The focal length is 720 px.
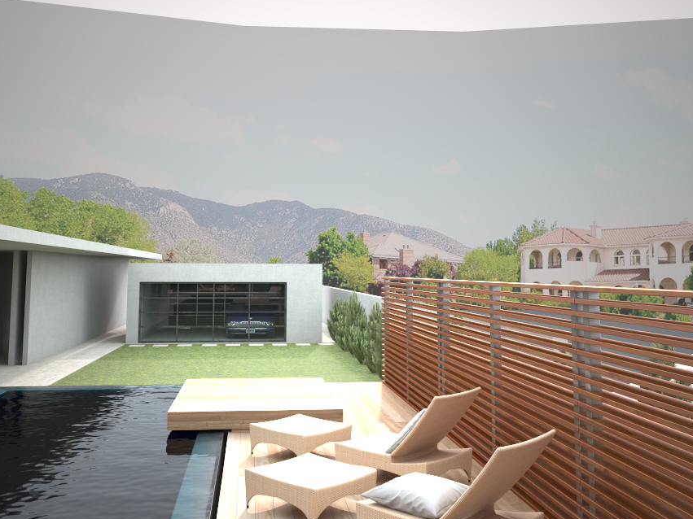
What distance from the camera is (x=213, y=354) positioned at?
71.9ft

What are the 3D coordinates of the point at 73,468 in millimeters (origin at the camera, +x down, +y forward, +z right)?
(1944, 6840, -2541)

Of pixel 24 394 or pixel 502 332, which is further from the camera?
pixel 24 394

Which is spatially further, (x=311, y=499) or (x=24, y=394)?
(x=24, y=394)

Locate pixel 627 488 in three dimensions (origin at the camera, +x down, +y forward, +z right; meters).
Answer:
(1.37, 4.52, 1.69)

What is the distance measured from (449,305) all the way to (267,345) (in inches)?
683

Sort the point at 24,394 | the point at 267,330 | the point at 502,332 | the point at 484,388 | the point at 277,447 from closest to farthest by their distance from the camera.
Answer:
the point at 502,332
the point at 484,388
the point at 277,447
the point at 24,394
the point at 267,330

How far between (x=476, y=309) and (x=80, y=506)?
3902mm

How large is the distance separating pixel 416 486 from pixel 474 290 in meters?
2.81

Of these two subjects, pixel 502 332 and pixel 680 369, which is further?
pixel 502 332

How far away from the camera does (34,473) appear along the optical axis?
667 cm

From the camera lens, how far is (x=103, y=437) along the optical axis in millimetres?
8121

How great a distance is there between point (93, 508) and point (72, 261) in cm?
1893

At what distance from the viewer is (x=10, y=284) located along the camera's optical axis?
21.7m

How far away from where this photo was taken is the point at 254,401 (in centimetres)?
898

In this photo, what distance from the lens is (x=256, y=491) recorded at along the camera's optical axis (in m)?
5.69

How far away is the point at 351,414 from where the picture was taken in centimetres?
947

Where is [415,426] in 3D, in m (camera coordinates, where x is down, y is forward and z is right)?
(1.37, 6.08, 0.57)

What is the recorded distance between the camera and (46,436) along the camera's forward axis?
319 inches

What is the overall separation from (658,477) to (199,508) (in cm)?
339

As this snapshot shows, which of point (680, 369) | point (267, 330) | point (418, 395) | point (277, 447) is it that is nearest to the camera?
point (680, 369)

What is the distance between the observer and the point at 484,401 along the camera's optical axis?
6.96 metres

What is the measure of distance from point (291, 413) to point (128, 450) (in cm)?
185
